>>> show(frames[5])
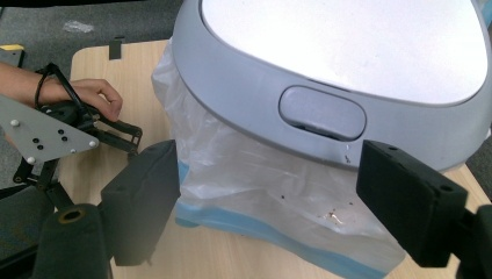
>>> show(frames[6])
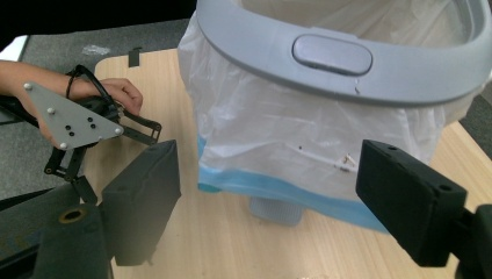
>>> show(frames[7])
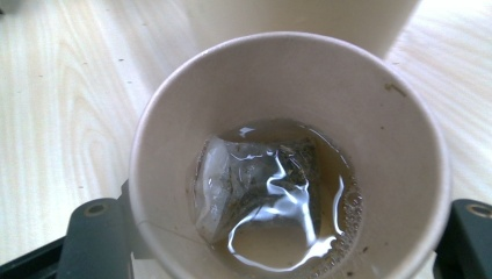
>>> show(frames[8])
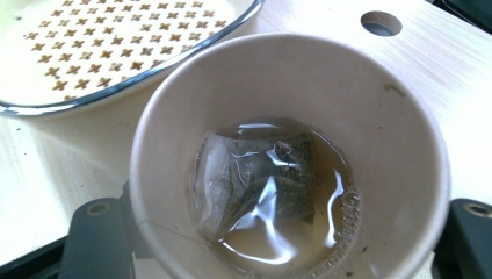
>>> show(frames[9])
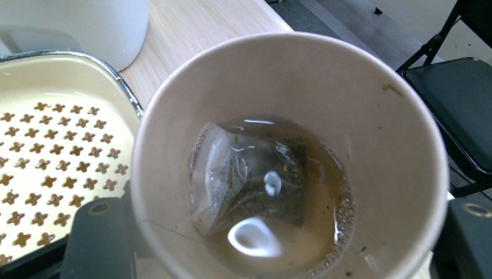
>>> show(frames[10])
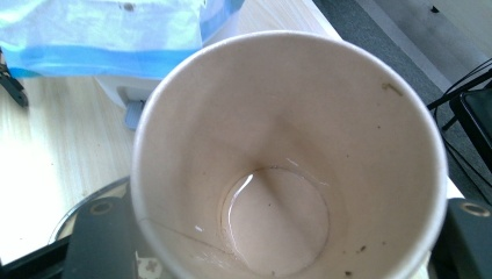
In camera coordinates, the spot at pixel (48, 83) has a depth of 33.7 centimetres.
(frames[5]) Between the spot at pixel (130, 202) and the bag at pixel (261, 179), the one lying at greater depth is the bag at pixel (261, 179).
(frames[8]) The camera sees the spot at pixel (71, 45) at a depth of 14.3 centimetres.
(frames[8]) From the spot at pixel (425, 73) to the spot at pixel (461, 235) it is 27.4 centimetres.
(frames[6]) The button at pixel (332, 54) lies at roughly 13.2 centimetres from the camera.
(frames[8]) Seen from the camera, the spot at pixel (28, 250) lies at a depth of 18.5 centimetres.
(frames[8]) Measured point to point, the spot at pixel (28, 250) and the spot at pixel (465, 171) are 35.9 centimetres apart.
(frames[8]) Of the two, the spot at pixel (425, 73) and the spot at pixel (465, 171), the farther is the spot at pixel (425, 73).
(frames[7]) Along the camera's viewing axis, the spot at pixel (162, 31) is 24.0 centimetres out.
